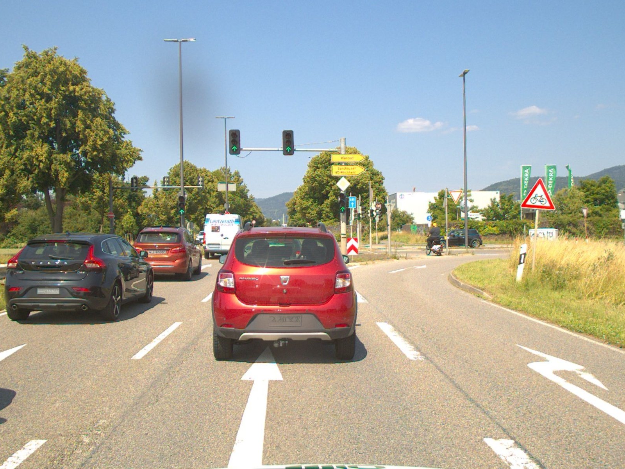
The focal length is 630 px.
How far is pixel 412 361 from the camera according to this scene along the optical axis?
745cm

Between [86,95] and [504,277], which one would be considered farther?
[86,95]

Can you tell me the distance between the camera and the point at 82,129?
53.5 metres

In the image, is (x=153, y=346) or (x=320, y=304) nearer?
(x=320, y=304)

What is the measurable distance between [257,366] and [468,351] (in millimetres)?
2832

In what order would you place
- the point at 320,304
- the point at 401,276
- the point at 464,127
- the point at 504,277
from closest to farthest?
1. the point at 320,304
2. the point at 504,277
3. the point at 401,276
4. the point at 464,127

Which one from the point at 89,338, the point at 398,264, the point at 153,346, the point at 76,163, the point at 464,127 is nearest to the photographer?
the point at 153,346

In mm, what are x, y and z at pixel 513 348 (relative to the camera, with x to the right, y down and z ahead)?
(2641, 1428, 8352)

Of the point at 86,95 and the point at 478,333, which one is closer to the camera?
the point at 478,333

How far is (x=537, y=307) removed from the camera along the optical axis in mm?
12142

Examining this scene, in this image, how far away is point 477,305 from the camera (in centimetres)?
1314

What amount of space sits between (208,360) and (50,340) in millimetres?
2679

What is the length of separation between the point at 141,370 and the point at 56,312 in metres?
3.84

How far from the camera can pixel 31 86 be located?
2024 inches

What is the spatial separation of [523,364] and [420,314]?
4.40 metres

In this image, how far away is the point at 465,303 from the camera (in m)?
13.4

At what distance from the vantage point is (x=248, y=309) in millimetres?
7023

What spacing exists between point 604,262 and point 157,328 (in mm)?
11661

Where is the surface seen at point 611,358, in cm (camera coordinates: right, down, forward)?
(362, 143, 772)

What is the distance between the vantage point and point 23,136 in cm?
5225

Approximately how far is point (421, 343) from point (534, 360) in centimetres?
157

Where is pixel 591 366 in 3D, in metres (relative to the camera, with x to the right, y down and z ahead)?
(3.19, 1.43, 7.27)

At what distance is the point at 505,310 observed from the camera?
12.3m
